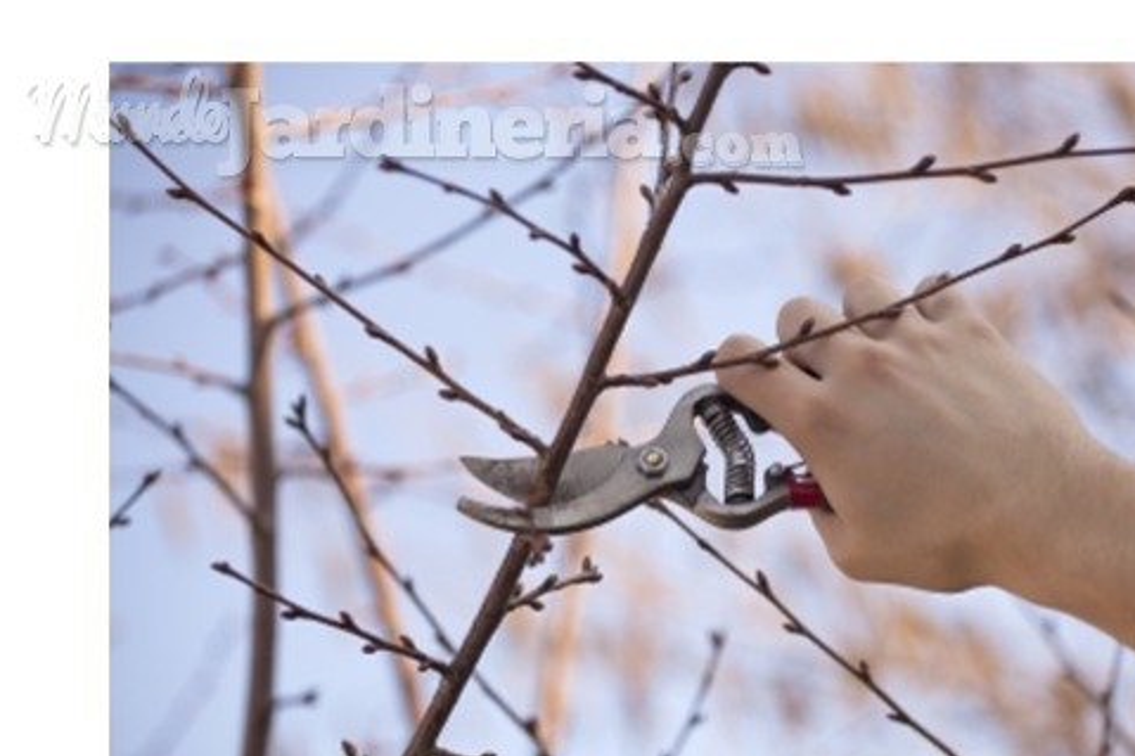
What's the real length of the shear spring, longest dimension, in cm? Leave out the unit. 3.2
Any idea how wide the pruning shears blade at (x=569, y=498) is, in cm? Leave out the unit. 2.2
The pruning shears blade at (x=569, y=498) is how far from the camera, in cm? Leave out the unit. 92.0
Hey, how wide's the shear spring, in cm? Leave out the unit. 0.9
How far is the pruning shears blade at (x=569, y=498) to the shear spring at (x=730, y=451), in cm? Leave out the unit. 5.2
